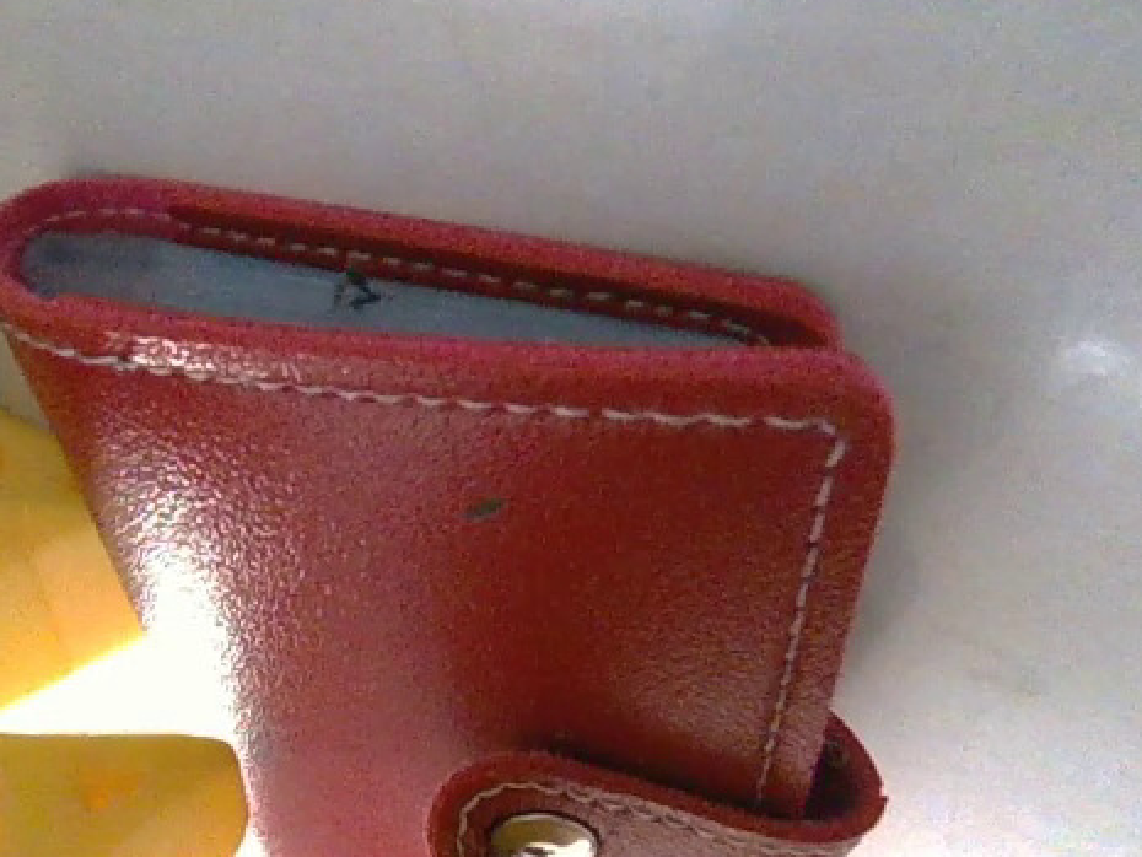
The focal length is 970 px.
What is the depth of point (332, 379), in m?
0.071
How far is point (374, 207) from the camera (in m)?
0.079
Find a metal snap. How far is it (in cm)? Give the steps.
Location: (546, 843)
Edge pixels: (489, 843), (598, 843)
Span in the image = 598 - 489 = 109 px
Physical span ≈ 1.0 cm
Distance = focal length × physical span / span in the image = 970 × 1.0 / 109 = 8.9 cm
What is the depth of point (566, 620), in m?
0.079
